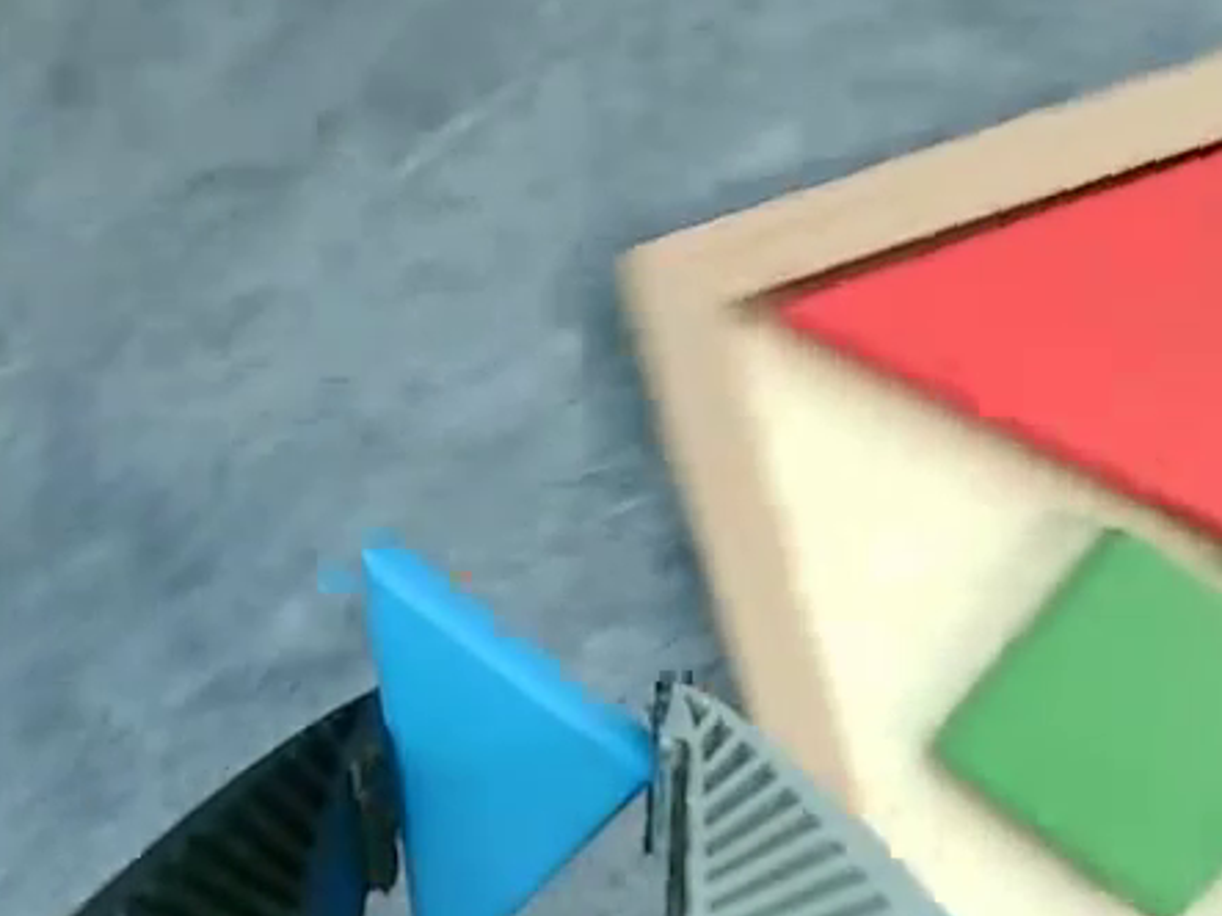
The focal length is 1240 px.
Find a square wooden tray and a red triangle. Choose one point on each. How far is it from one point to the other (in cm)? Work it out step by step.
Square wooden tray: pixel (884, 536), depth: about 15.7 cm
Red triangle: pixel (1170, 326), depth: about 14.4 cm
Difference across the image: about 3.7 cm
Depth difference = 15.7 - 14.4 = 1.3 cm
Distance = sqrt(difference across the image^2 + depth difference^2) = sqrt(3.7^2 + 1.3^2) = 3.9 cm
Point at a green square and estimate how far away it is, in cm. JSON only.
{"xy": [1146, 721], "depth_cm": 14.9}
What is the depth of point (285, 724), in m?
0.171
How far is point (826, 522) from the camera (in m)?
0.157
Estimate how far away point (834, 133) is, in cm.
15.4
